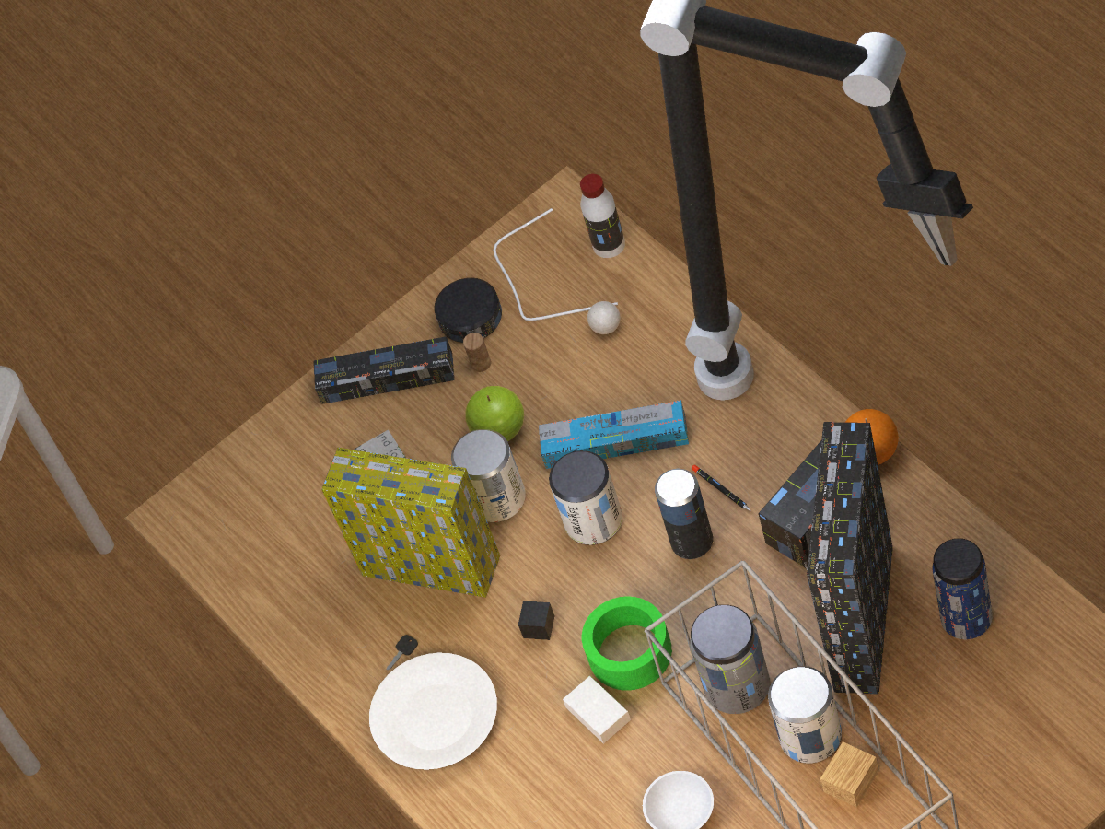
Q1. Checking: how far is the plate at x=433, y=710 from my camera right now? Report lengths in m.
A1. 3.72

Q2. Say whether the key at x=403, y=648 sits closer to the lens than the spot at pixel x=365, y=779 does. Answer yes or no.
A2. Yes

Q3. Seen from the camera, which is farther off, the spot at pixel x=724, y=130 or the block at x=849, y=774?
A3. spot at pixel x=724, y=130

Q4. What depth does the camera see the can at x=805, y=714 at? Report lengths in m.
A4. 3.50

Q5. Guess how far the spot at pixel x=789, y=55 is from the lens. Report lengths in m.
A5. 3.32

